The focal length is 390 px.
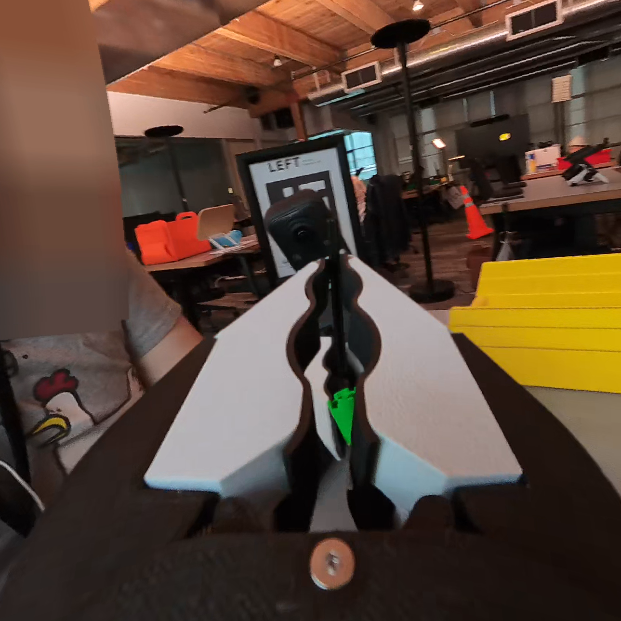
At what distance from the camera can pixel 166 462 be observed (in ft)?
0.230

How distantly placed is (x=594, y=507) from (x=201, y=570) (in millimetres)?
58

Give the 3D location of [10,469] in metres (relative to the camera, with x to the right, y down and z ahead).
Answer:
(-0.223, 0.119, 0.317)

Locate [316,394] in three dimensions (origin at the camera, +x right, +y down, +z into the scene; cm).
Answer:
(0.4, 4.4, 20.5)

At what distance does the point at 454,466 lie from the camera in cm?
6.5

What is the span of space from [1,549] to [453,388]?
15.35 inches

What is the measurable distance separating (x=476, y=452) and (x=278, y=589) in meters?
0.039

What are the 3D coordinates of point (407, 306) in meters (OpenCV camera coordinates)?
(0.027, -0.001, 0.104)

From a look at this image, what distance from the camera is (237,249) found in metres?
2.599

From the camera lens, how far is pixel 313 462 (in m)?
0.365

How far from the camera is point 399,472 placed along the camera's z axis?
6.9 cm

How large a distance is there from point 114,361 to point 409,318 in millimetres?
386

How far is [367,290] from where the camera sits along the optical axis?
0.111 meters

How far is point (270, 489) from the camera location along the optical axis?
7.2 cm

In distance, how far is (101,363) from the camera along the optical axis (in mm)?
398

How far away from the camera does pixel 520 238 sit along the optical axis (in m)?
1.733
